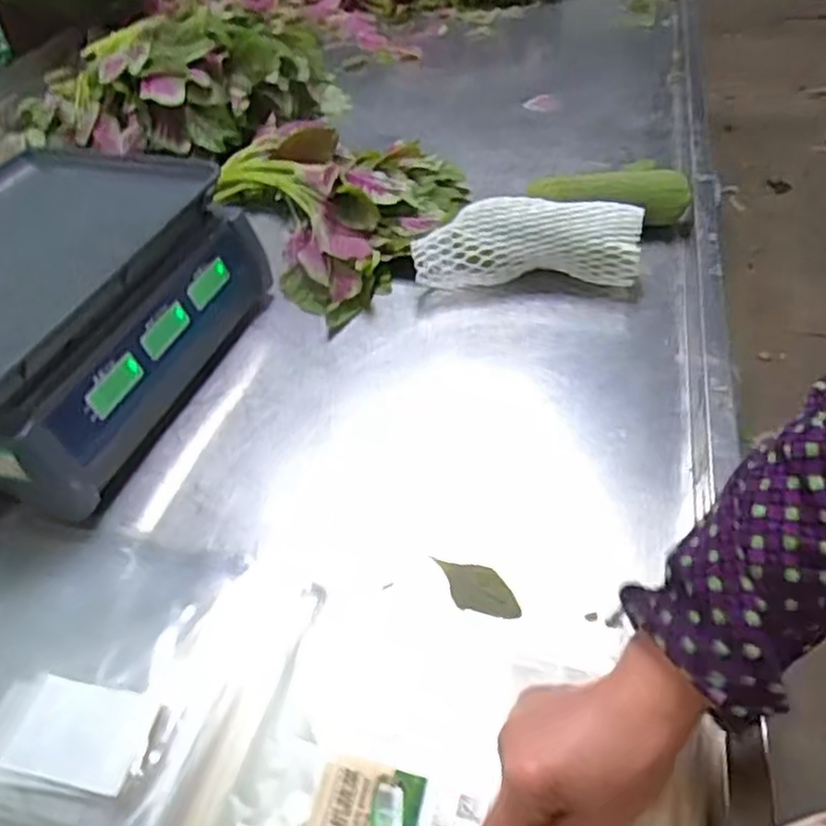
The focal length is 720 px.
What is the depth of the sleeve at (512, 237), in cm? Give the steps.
Edges: (410, 244), (640, 243)
Real span ~ 23.0 cm
Span in pixels = sqrt((640 - 410)**2 + (244 - 243)**2) = 230 px
Distance from the camera = focal length * real span / span in pixels = 720 * 23.0 / 230 = 72.0 cm
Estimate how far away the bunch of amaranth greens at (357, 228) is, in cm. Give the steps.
Edges: (418, 143), (283, 294)
Real span ~ 23.5 cm
Span in pixels = sqrt((418 - 283)**2 + (294 - 143)**2) = 203 px
Distance from the camera = focal length * real span / span in pixels = 720 * 23.5 / 203 = 83.3 cm
